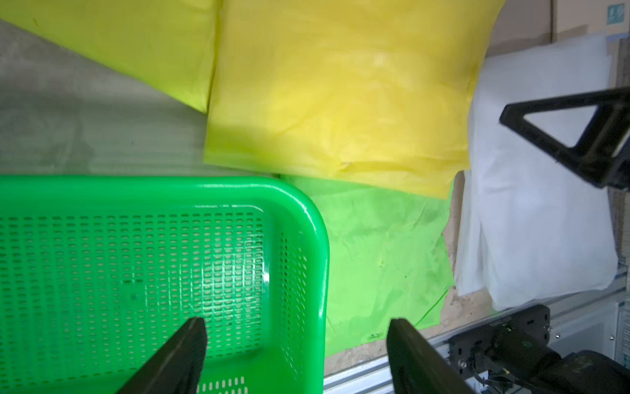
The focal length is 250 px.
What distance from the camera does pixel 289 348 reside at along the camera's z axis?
0.877ft

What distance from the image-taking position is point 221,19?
0.21 meters

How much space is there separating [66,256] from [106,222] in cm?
4.9

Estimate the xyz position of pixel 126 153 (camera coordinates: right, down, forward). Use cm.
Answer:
(-19.1, -4.1, 24.2)

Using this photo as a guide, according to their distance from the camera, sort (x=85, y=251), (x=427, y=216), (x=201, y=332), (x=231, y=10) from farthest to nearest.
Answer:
1. (x=427, y=216)
2. (x=85, y=251)
3. (x=231, y=10)
4. (x=201, y=332)

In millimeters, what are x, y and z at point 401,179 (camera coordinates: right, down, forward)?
(98, -19, 289)

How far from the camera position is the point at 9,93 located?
0.21 m

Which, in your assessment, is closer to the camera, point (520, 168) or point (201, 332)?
point (201, 332)

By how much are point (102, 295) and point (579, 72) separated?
646 mm

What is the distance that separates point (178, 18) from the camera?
20.6 cm

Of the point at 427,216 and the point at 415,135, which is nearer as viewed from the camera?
the point at 415,135

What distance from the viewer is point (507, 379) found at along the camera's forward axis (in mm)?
442

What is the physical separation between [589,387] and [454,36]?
423 millimetres

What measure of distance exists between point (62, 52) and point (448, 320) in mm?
571

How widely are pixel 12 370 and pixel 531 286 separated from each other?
2.099 ft

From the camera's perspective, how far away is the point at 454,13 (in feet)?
0.87

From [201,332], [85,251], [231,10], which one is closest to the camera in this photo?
[201,332]

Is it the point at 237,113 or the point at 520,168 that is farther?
the point at 520,168

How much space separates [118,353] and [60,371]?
0.05m

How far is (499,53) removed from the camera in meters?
0.35

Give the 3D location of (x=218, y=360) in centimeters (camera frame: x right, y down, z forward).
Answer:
(-11.6, 18.3, 29.7)

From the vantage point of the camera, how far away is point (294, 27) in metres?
0.23

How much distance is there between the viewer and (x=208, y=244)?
278 mm
